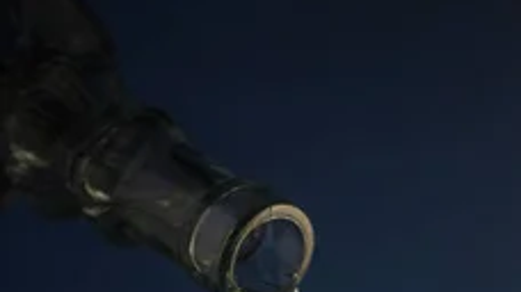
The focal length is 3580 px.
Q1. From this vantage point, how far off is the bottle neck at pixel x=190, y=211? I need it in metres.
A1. 0.856m.

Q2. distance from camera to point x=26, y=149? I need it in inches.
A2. 36.7in.

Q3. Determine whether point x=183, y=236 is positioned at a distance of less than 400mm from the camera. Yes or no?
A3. No.

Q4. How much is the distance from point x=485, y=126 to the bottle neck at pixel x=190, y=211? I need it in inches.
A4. 7.1in.

